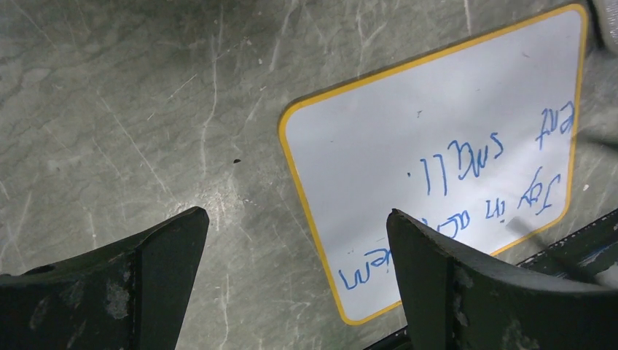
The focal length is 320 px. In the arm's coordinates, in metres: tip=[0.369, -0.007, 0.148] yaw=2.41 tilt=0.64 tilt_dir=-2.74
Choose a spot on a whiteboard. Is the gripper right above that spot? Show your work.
Whiteboard: pixel (437, 168)
Where the gripper would land: (254, 150)
Error right in the image ≈ 0.195 m
Error up in the image ≈ -0.030 m
Image right, in the arm's axes = (cos(yaw), sin(yaw)) = (cos(2.41), sin(2.41)) = (-0.744, 0.668)
Image up, in the arm's axes = (-sin(yaw), cos(yaw)) = (-0.668, -0.744)
Move = error right * image right + error up * image up = 0.195 * (-0.744, 0.668) + (-0.030) * (-0.668, -0.744) = (-0.125, 0.153) m
Goal = tip + move = (0.369, -0.007) + (-0.125, 0.153) = (0.244, 0.146) m
Length of the move = sqrt((-0.125)^2 + 0.153^2) = 0.198 m
Lined up (within 0.02 m)? 0.198 >= 0.02, so no
